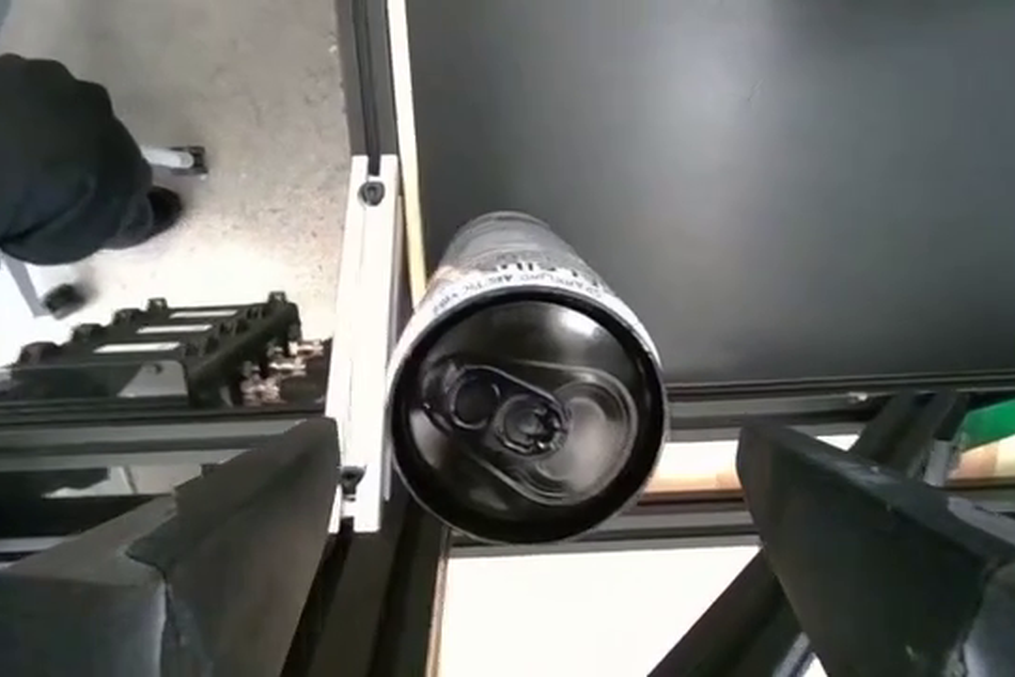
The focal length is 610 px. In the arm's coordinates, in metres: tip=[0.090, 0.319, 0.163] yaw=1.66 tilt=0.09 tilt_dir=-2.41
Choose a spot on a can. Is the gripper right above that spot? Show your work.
Can: pixel (529, 410)
Going straight down, the gripper lands at: (540, 432)
Offset right in the image: about -0.003 m
Offset up in the image: about 0.004 m
Image right, in the arm's axes = (cos(yaw), sin(yaw)) = (cos(1.66), sin(1.66)) = (-0.089, 0.996)
Image up, in the arm's axes = (-sin(yaw), cos(yaw)) = (-0.996, -0.089)
Move = offset right * image right + offset up * image up = -0.003 * (-0.089, 0.996) + 0.004 * (-0.996, -0.089) = (-0.004, -0.003) m
Target = tip + move = (0.090, 0.319) + (-0.004, -0.003) = (0.086, 0.316) m
Length of the move = sqrt((-0.004)^2 + (-0.003)^2) = 0.005 m
Lined up (within 0.02 m)? 0.005 < 0.02, so yes
